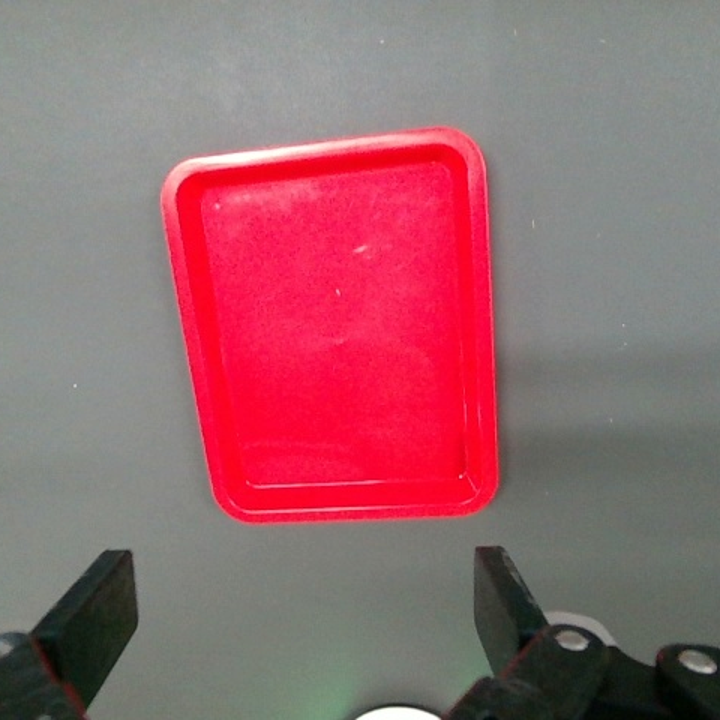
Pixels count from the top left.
Question: What is the fingertip distance to the red tray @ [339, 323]? Round it. Don't use digits.
Answer: Thirty-seven centimetres.

